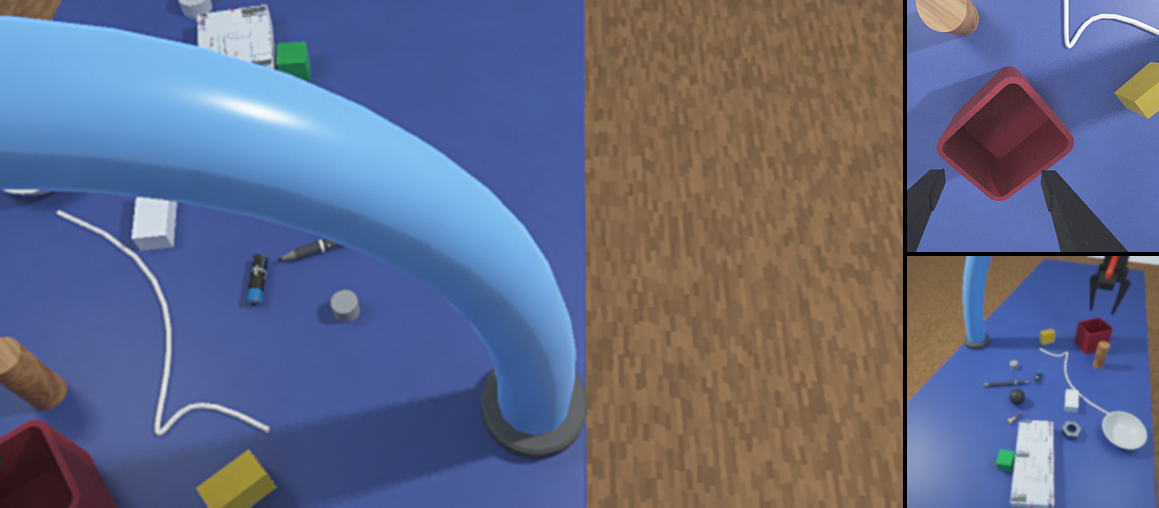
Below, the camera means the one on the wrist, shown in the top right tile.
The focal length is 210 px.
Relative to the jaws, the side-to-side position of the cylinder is 3 centimeters to the left.
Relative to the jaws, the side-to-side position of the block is 15 centimeters to the right.
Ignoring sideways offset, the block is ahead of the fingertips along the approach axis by 9 centimeters.
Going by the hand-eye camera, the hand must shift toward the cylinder up.
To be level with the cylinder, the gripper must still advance 5 centimeters.
